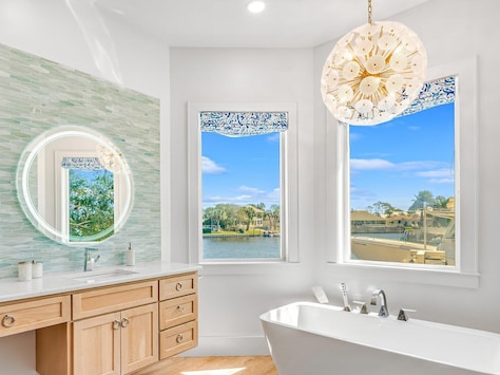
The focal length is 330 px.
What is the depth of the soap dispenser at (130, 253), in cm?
266.0
